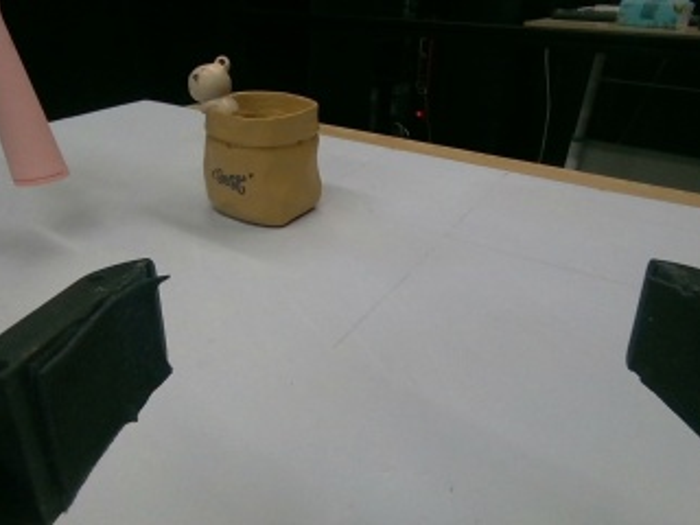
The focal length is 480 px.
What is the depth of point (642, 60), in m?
1.40
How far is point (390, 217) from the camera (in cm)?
34.7
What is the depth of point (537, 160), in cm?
166.1
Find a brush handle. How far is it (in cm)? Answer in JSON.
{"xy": [1, 88], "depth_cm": 27.0}
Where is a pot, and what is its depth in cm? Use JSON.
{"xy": [261, 158], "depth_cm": 30.4}
